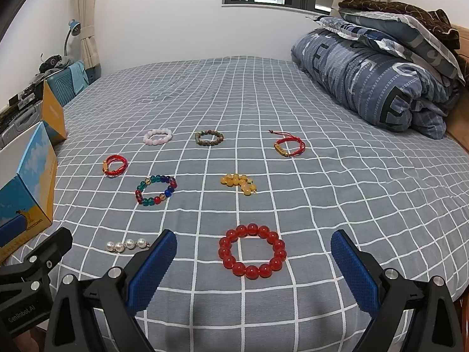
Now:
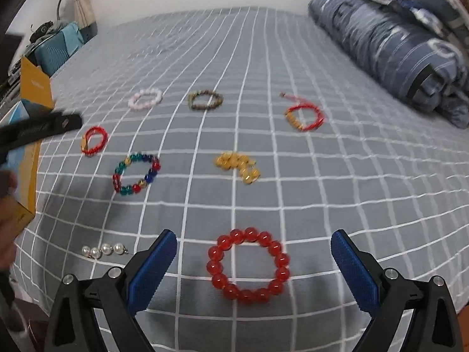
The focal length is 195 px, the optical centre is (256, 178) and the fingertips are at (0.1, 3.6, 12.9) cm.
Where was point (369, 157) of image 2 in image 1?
[347, 171]
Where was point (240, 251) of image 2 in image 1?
[245, 241]
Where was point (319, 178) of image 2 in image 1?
[304, 188]
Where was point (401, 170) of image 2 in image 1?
[376, 178]
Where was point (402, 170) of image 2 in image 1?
[376, 177]
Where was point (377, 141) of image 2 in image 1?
[352, 159]
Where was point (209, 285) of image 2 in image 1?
[221, 267]
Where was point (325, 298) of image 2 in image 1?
[319, 272]
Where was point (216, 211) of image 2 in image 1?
[224, 214]
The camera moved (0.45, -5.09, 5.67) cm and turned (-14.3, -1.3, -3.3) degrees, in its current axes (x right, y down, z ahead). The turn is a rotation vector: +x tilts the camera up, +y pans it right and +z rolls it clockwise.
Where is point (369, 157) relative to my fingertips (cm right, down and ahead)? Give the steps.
Match in image 1: (347, 171)
Lens distortion: too large to triangulate
Depth by eye ≈ 24.8 cm
Right of the camera ≈ 16.6 cm
Down from the camera ≈ -3.1 cm
Offset = (right, down, depth) - fingertips = (16.6, -3.1, 24.8) - (0.1, 3.6, 12.9) = (16.5, -6.7, 11.9) cm
Would the fingertips close on that exact spot? no
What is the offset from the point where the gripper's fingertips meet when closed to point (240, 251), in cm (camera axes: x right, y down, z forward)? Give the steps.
Match in image 1: (245, 241)
Lens distortion: small
Without the rotation = (245, 241) rotated by (14.3, 1.3, 3.3) degrees = (248, 190)
Shift in y = 190 - 251 = -61 px
Pixels from centre = 190 - 178 = 12 px
Depth = (focal length * move down - pixels from centre * move ahead) / shift = (195 * (-5.09) - 12 * 5.67) / (-61) = (-992.55 - 68.04) / (-61) = -1060.59 / (-61) = 17.4 cm
Right of the camera ≈ -1.5 cm
Down from the camera ≈ 6.8 cm
Offset = (right, down, depth) - fingertips = (-1.5, 6.8, 17.4) - (0.1, 3.6, 12.9) = (-1.6, 3.2, 4.5) cm
Would the fingertips close on that exact spot? no
